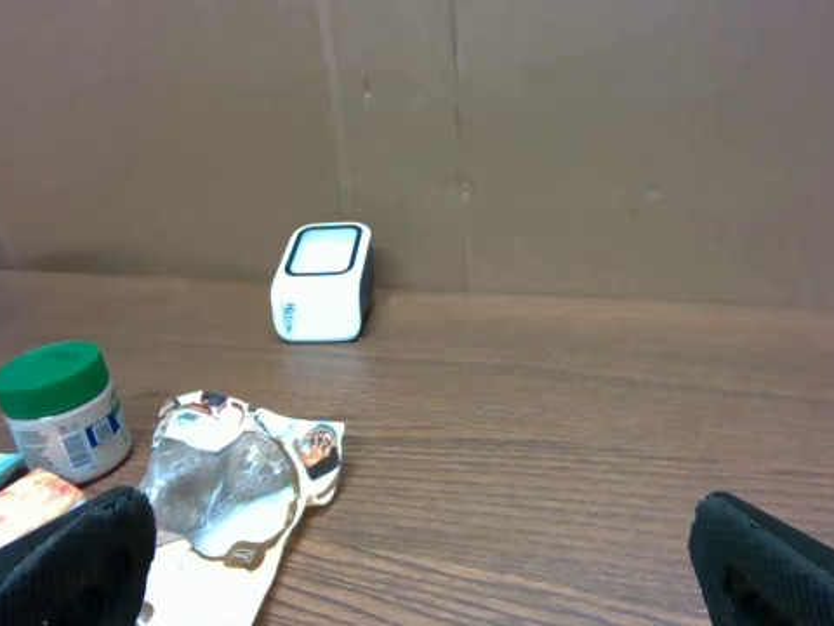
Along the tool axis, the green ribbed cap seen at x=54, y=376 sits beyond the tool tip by 24.4 cm.
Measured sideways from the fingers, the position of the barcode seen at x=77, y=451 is 23.8 cm left.
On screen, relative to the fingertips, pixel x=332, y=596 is lower.
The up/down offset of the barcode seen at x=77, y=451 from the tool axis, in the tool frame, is 17.3 cm down.
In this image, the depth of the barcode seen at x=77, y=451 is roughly 37.9 cm.
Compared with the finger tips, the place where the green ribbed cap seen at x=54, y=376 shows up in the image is higher.
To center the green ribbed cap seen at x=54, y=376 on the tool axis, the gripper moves 24.7 cm left and 12.2 cm down.
